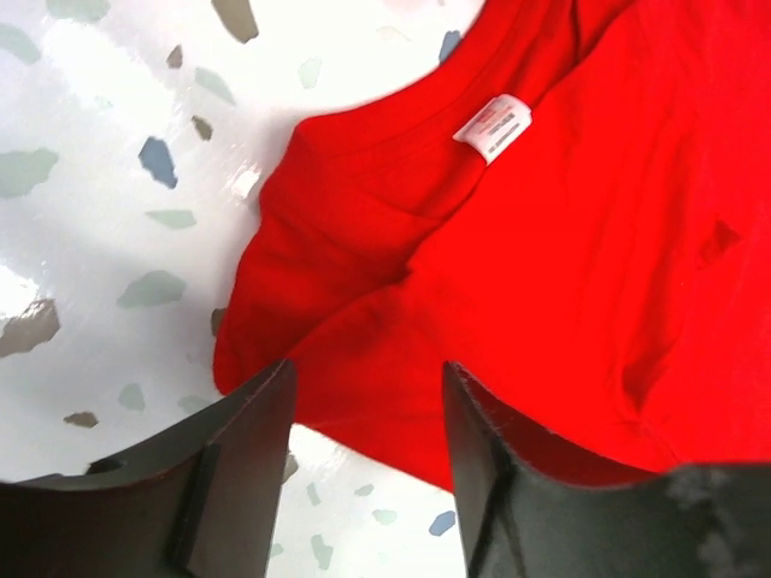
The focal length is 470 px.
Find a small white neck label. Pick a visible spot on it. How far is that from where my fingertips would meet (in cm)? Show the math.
Where the fingertips would meet: at (367, 370), depth: about 14.8 cm
Small white neck label: at (504, 117), depth: about 18.3 cm
Ahead = object depth - fingertip depth = 18.3 - 14.8 = 3.5 cm
Right of the fingertips: about 5.2 cm
Down from the fingertips: about -9.3 cm
Distance = sqrt(ahead^2 + right^2 + down^2) = sqrt(3.5^2 + 5.2^2 + (-9.3)^2) = 11.2 cm
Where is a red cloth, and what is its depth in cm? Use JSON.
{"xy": [590, 270], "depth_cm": 24.1}
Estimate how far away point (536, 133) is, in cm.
21.1
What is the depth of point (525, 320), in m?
0.224
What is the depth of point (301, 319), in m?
0.171
